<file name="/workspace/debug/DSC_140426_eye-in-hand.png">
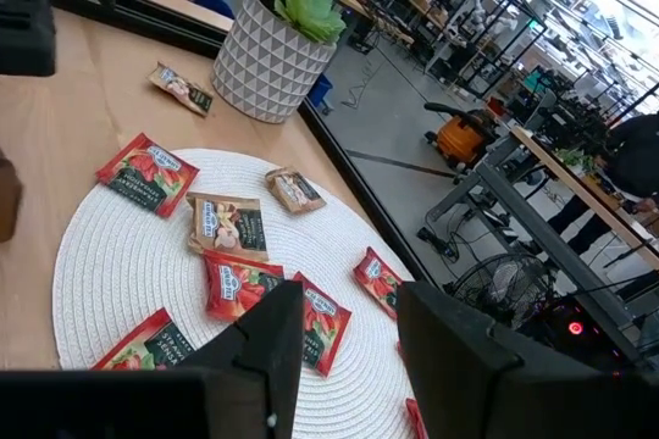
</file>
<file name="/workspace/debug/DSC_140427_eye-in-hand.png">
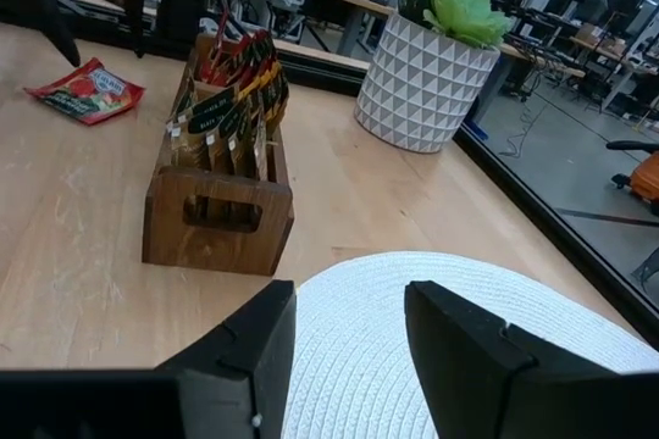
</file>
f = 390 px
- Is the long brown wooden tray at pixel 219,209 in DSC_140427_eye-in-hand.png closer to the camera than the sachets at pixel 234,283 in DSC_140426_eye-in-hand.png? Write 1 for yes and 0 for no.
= 1
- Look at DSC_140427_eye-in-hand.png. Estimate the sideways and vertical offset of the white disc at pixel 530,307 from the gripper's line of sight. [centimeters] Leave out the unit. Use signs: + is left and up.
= [-15.4, -10.8]
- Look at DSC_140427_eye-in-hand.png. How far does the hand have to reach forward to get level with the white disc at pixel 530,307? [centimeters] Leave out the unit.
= 15.7
